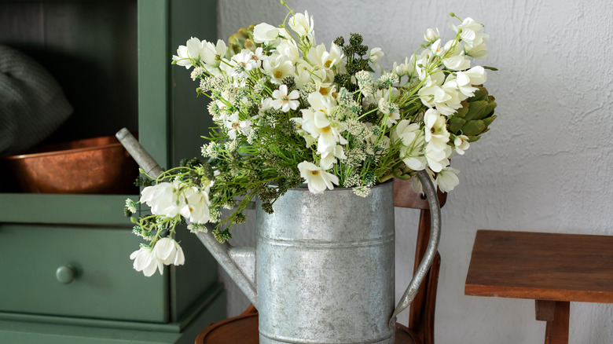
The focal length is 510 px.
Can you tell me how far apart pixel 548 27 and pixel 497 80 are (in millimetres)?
159

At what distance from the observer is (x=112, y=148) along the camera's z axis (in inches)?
41.9

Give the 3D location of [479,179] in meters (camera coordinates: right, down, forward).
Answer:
(0.42, 0.02, 1.24)

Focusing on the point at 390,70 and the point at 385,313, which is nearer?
the point at 385,313

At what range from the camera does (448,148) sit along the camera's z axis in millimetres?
625

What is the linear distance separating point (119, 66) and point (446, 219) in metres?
0.95

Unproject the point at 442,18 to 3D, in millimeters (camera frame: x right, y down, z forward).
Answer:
(323, -366, 1219)

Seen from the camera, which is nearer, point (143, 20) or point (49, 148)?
point (143, 20)

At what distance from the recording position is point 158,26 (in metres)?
1.00

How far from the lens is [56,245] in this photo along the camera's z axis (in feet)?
3.54

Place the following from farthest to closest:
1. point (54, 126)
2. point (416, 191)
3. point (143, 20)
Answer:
point (54, 126), point (143, 20), point (416, 191)

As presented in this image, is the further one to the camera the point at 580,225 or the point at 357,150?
the point at 580,225

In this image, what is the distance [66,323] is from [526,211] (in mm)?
1069

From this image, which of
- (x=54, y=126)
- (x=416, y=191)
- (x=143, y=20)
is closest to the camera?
(x=416, y=191)

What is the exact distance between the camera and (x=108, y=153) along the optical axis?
106cm

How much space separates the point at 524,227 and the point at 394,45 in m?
0.54

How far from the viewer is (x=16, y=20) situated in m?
1.42

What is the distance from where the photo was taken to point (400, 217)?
129 centimetres

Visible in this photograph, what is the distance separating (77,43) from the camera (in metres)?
1.40

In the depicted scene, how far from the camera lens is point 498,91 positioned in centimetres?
121

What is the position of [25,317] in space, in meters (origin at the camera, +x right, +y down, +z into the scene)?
(-0.61, 0.31, 1.11)

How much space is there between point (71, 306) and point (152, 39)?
1.92 feet

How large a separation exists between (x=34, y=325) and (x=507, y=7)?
127 cm
